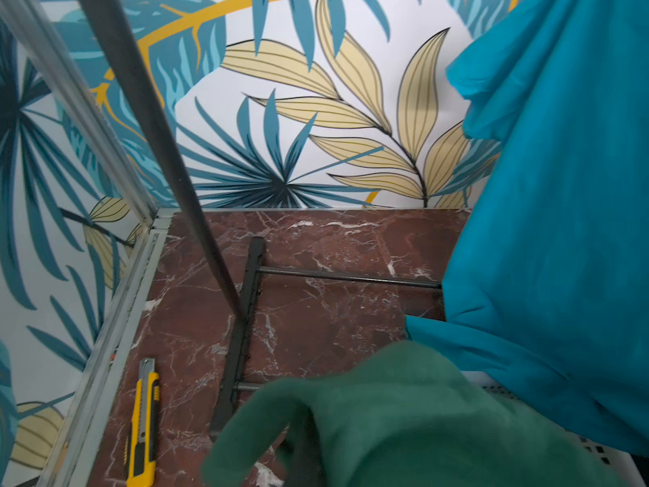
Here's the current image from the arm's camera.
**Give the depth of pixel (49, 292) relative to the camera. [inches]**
15.9 in

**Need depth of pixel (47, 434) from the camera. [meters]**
0.397 m

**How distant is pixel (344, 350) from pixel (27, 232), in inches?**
18.9 in

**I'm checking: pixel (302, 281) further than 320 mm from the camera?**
yes

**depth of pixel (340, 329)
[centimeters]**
48.4 cm

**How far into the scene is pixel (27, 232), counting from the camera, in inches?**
14.7 in

